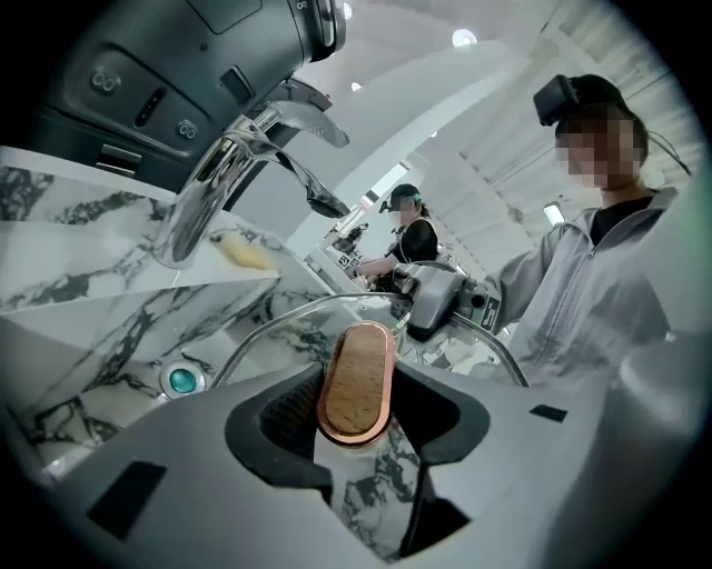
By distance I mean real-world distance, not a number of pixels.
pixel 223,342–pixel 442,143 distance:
324.2 cm.
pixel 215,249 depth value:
19.8 cm.
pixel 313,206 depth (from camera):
10.0 cm.
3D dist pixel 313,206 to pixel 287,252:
25.1 cm.
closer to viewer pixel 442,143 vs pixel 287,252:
Pixel 287,252.
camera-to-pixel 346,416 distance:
7.8 cm.
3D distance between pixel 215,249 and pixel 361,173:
45.9 cm.
